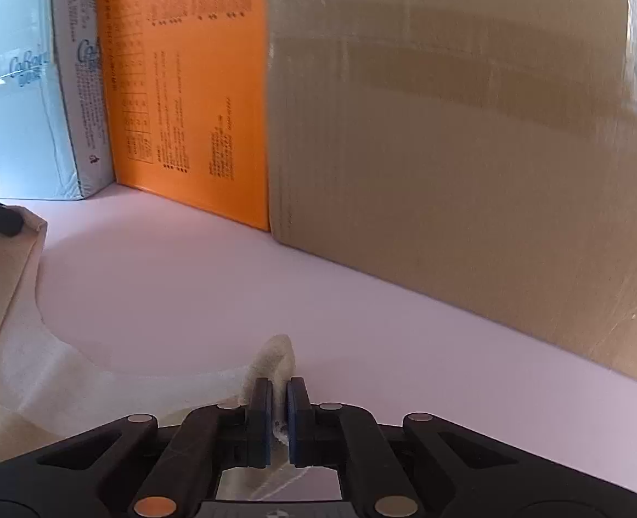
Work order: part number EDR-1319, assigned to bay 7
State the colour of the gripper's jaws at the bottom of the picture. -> The gripper's jaws are black.
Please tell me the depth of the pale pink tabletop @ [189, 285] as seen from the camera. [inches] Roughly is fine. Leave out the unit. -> 10
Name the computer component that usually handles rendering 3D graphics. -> The graphics card (GPU)
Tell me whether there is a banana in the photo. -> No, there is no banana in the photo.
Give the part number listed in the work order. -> The part number is EDR-1319.
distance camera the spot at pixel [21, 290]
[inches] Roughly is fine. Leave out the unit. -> 9
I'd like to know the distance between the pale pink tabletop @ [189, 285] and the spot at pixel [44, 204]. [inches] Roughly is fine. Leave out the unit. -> 9
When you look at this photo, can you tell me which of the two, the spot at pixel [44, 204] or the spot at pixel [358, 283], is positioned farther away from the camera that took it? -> spot at pixel [44, 204]
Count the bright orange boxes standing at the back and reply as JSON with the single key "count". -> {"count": 1}
